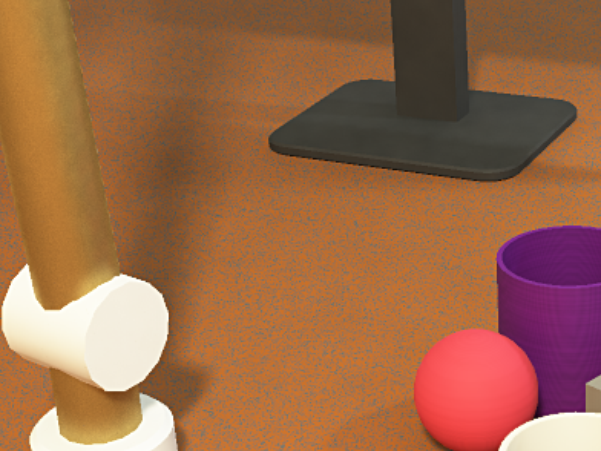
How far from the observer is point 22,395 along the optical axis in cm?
94.4

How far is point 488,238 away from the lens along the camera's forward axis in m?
1.093

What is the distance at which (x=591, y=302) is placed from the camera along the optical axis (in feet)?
2.728

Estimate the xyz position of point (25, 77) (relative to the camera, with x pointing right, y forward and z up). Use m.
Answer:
(-0.126, 0.731, 0.068)

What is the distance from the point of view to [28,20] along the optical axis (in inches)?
28.36

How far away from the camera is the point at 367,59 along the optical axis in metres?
1.485

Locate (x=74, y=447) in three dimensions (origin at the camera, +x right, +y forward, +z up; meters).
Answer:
(-0.116, 0.816, -0.114)

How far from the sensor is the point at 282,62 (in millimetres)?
1496

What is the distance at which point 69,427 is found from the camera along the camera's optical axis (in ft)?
2.682

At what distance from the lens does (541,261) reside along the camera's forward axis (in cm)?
90.6

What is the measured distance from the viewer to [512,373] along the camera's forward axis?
80.9 centimetres
